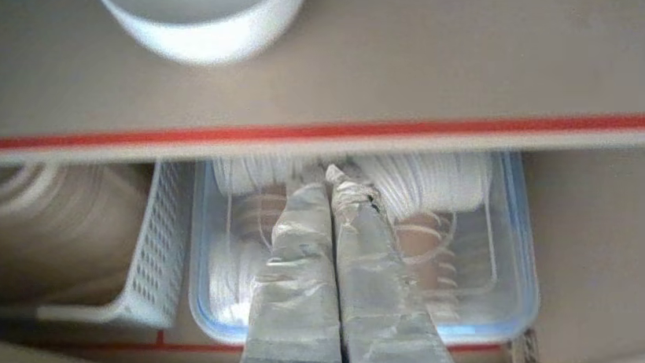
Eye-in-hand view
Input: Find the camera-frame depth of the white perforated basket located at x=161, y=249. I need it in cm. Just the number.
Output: 56.2
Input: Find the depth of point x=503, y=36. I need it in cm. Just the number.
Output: 31.4
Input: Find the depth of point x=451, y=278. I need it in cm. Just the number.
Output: 46.9
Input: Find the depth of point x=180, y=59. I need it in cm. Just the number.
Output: 29.6
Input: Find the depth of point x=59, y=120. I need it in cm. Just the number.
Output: 29.8
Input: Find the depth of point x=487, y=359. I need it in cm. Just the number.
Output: 59.8
